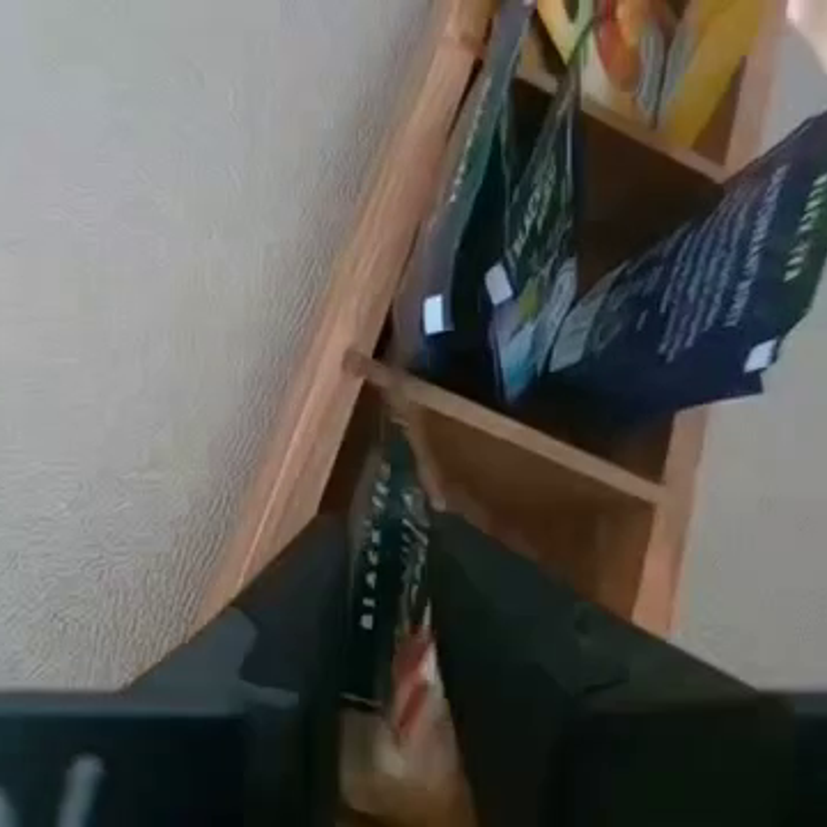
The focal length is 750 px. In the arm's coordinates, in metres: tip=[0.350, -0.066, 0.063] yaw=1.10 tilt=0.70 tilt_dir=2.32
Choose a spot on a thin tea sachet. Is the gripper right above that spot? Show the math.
Thin tea sachet: at (384, 552)
Spot straight below the gripper: (385, 552)
Error right in the picture ≈ 0.000 m
Error up in the picture ≈ 0.000 m
Picture right, in the arm's axes = (cos(yaw), sin(yaw)) = (cos(1.10), sin(1.10)) = (0.454, 0.891)
Picture up, in the arm's axes = (-sin(yaw), cos(yaw)) = (-0.891, 0.454)
Move = error right * picture right + error up * picture up = 0.000 * (0.454, 0.891) + 0.000 * (-0.891, 0.454) = (0.000, 0.000) m
Goal = tip + move = (0.350, -0.066) + (0.000, 0.000) = (0.350, -0.066) m
Length of the move = sqrt(0.000^2 + 0.000^2) = 0.000 m
Lined up (within 0.02 m)? 0.000 < 0.02, so yes
